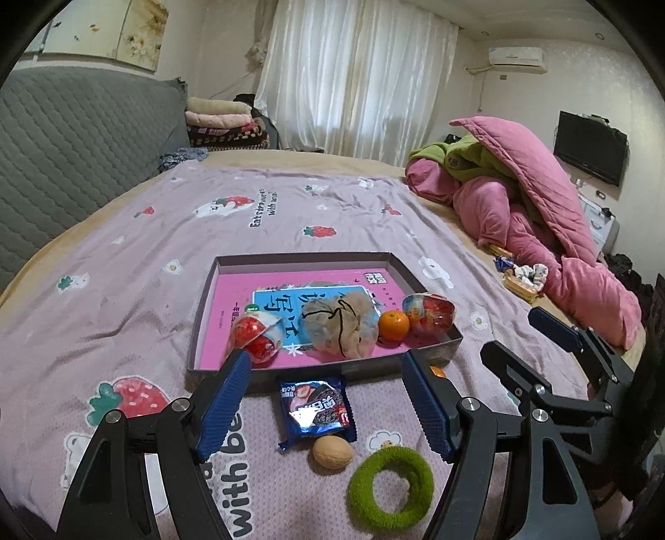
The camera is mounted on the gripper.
Measure the straight-line distance from the spot at pixel (408, 337) to the tray at (200, 324). Give it in metres. Answer in JSON.
=> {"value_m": 0.252}
distance from camera to the bed at (125, 258), in metres? Answer in JSON.
=> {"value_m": 0.366}
Depth of the spot at pixel (371, 194) from the viewer, in metres? Answer in JSON.
=> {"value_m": 0.827}
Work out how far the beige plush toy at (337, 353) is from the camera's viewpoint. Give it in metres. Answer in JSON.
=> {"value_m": null}
